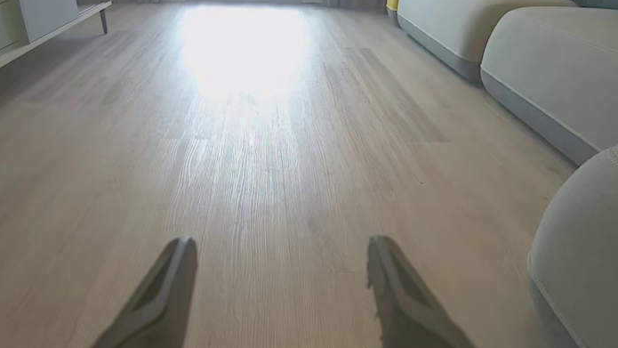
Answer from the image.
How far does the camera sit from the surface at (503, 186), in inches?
45.4 in or so.
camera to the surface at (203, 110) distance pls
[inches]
The depth is 58.6 in.
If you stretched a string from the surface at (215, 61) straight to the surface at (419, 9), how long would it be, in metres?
Just about 1.097 m.
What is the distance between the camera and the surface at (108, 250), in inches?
It's 33.6 in away.
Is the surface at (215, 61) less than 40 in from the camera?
No
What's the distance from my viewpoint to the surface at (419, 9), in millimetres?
Estimated at 2316 mm.
